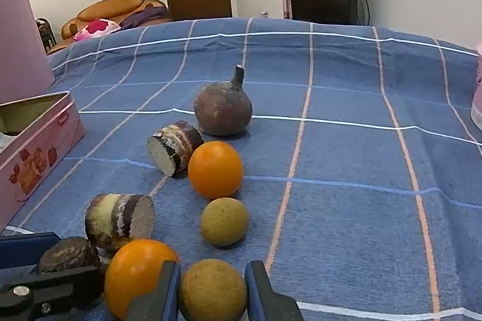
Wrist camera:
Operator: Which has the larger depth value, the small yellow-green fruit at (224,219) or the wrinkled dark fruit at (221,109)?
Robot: the wrinkled dark fruit
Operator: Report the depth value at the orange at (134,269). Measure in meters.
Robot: 0.130 meters
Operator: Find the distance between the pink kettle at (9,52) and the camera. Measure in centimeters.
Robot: 41.7 centimeters
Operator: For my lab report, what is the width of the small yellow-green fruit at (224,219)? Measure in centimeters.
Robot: 2.5 centimeters
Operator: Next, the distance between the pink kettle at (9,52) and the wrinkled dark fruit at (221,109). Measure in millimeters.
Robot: 432 millimeters
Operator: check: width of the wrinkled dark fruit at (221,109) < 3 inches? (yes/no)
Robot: yes
